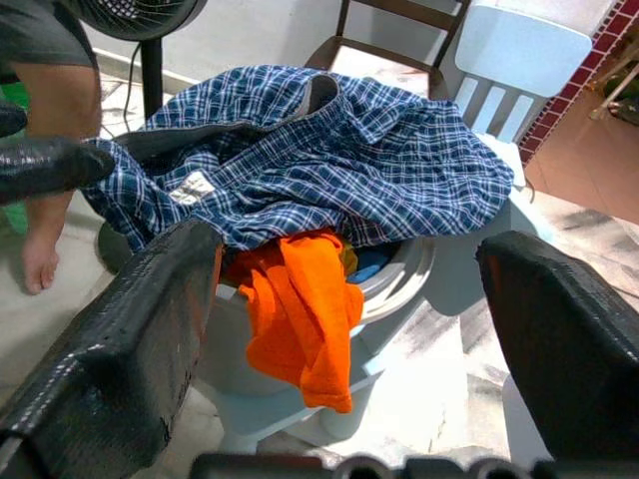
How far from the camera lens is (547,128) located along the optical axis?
1.348 meters

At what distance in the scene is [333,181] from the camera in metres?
0.420

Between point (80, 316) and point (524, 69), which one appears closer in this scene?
point (80, 316)

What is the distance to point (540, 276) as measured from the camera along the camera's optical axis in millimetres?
75

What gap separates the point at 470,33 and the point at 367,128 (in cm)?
95.8

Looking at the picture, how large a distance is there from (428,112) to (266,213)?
25.8 cm

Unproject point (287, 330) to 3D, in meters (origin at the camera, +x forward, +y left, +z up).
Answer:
(0.341, 0.026, -0.080)

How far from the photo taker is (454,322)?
1.145m

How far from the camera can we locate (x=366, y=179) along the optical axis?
0.442 m

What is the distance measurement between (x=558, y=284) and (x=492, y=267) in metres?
0.023

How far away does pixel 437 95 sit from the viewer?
111.8 cm

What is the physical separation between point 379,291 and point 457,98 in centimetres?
110.8

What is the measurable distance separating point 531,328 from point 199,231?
2.82 inches

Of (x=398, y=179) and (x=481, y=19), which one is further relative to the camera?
(x=481, y=19)

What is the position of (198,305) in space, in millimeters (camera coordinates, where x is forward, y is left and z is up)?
(86, 25, -15)

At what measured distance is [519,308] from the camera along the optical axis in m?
0.083

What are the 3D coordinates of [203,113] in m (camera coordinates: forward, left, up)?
(0.435, 0.122, 0.129)

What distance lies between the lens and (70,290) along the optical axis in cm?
94.6

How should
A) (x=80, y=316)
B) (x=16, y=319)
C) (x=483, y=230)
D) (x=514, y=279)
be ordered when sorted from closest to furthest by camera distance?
(x=80, y=316)
(x=514, y=279)
(x=483, y=230)
(x=16, y=319)

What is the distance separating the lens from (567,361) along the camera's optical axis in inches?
2.74

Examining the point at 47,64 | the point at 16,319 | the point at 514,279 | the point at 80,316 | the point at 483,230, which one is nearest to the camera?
the point at 80,316

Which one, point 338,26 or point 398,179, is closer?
point 398,179

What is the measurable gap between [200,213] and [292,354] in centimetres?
14.5
